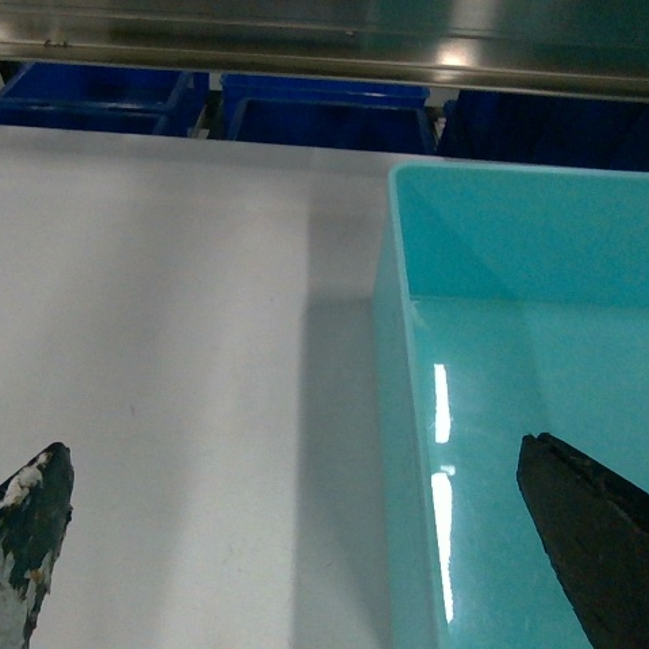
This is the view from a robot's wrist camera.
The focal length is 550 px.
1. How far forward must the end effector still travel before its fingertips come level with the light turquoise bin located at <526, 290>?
23.4 centimeters
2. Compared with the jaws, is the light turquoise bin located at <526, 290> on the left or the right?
right
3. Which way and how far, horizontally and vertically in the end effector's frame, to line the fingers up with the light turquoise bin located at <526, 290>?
16.6 centimeters to the right and 7.9 centimeters down
